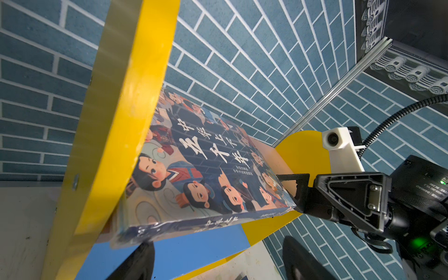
Prompt: To slide the yellow base strip at (133, 55) away from the centre of the photo, which side of it should you push on, right or left? Return JSON.
Response: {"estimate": "right"}

Prompt: If every pixel's x is replaced by image width minus x, does the yellow base strip at (133, 55) then sit to the left or right of the cartoon book at (204, 183)? Return JSON.
Response: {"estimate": "right"}

Prompt: Lowering the maximum range of a depth filter until one of the yellow base strip at (133, 55) or the cartoon book at (204, 183) is dropped, which goes first? Return JSON.
Response: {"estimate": "the cartoon book"}

